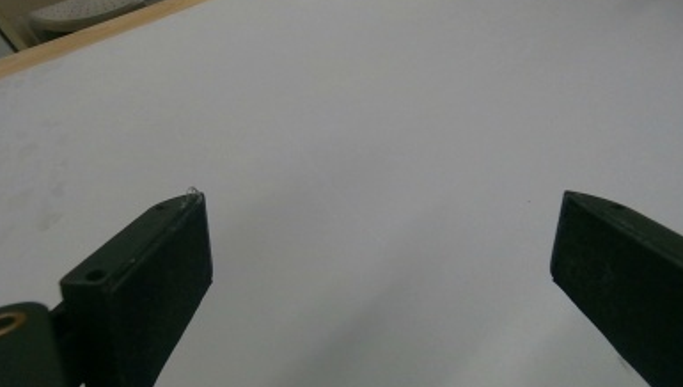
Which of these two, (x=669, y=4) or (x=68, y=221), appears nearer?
(x=68, y=221)

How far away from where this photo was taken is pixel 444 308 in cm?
16.0

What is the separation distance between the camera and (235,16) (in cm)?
33.6

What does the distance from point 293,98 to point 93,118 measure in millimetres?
139

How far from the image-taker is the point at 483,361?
0.480ft

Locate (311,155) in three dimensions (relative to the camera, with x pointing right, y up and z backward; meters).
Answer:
(-0.017, 0.022, -0.222)

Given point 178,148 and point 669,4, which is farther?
point 669,4

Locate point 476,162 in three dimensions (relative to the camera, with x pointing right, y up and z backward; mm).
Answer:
(73, 17, -208)

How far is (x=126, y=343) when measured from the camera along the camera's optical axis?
2.56 inches

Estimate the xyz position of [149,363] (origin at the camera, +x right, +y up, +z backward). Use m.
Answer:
(-0.035, -0.031, -0.070)

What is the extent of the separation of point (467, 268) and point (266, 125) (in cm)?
14.6

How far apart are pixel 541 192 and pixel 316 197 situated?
114 mm

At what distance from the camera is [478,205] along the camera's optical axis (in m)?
0.19

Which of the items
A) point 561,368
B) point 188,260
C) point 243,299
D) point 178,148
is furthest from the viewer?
point 178,148

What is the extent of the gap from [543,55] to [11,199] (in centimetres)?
34.8

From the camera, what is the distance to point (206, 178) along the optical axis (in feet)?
0.71

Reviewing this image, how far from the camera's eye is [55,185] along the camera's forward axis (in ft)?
0.73

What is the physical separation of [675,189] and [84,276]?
24.1 centimetres

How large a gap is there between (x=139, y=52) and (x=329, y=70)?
0.536 feet

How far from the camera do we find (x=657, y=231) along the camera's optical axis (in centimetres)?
6.9

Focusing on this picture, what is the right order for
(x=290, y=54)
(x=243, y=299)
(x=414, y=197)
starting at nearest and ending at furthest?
(x=243, y=299) < (x=414, y=197) < (x=290, y=54)

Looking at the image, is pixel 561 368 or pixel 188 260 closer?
pixel 188 260

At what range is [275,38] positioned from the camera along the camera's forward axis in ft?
1.01
